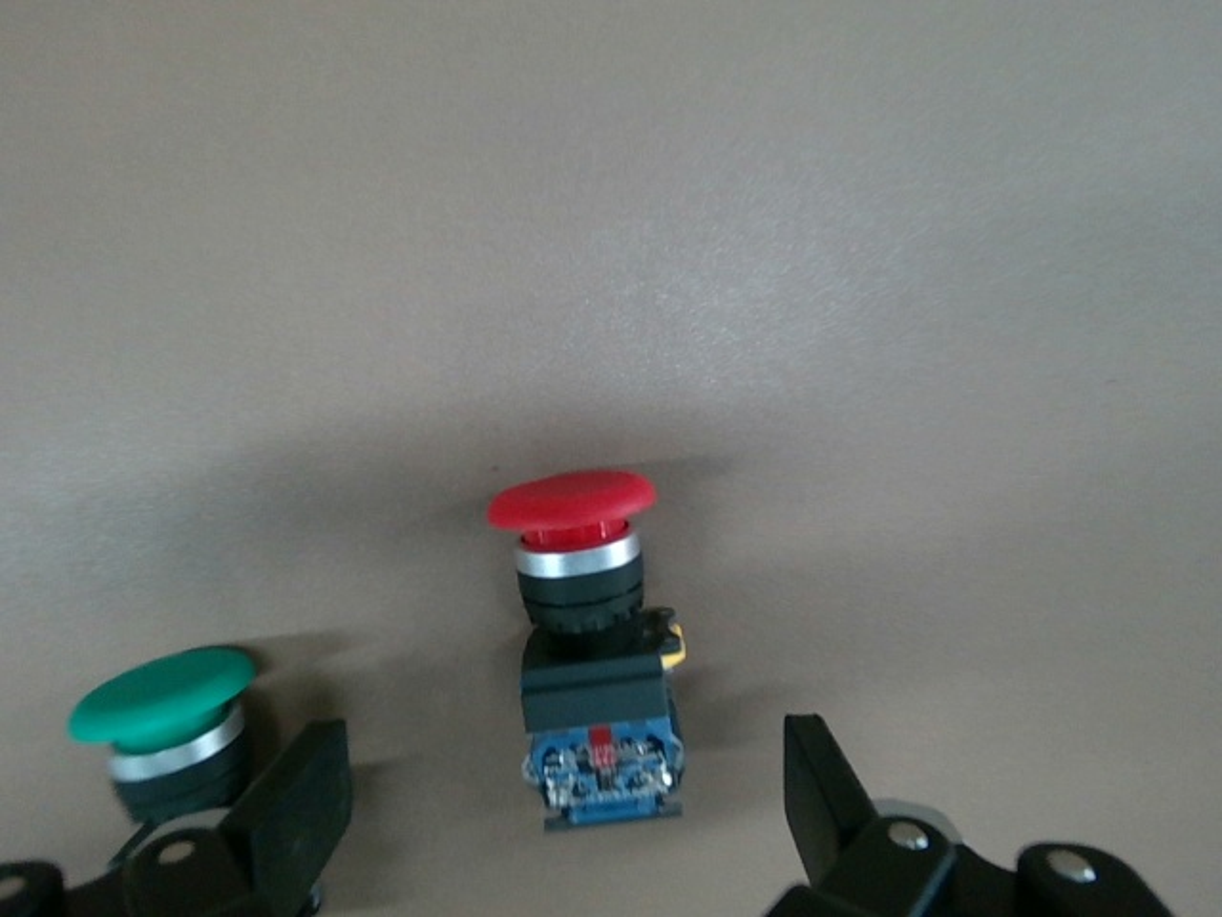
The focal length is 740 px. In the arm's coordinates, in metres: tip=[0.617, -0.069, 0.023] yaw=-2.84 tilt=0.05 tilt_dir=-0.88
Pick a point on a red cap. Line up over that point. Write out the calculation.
Red cap: pixel (575, 511)
Where the gripper would land: (568, 719)
Error right in the picture: about 0.003 m
Error up in the picture: about 0.048 m
Picture right, in the arm's axes = (cos(yaw), sin(yaw)) = (cos(-2.84), sin(-2.84)) = (-0.955, -0.297)
Picture up, in the arm's axes = (-sin(yaw), cos(yaw)) = (0.297, -0.955)
Move = error right * picture right + error up * picture up = 0.003 * (-0.955, -0.297) + 0.048 * (0.297, -0.955) = (0.011, -0.047) m
Goal = tip + move = (0.617, -0.069) + (0.011, -0.047) = (0.628, -0.116) m
Length of the move = sqrt(0.011^2 + (-0.047)^2) = 0.048 m
Lined up before moving (within 0.02 m)? 0.048 >= 0.02, so no
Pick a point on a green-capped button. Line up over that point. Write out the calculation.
Green-capped button: pixel (167, 702)
Where the gripper would land: (568, 719)
Error right in the picture: about -0.094 m
Error up in the picture: about 0.003 m
Picture right, in the arm's axes = (cos(yaw), sin(yaw)) = (cos(-2.84), sin(-2.84)) = (-0.955, -0.297)
Picture up, in the arm's axes = (-sin(yaw), cos(yaw)) = (0.297, -0.955)
Move = error right * picture right + error up * picture up = -0.094 * (-0.955, -0.297) + 0.003 * (0.297, -0.955) = (0.091, 0.025) m
Goal = tip + move = (0.617, -0.069) + (0.091, 0.025) = (0.708, -0.044) m
Length of the move = sqrt(0.091^2 + 0.025^2) = 0.094 m
Lined up before moving (within 0.02 m)? 0.094 >= 0.02, so no
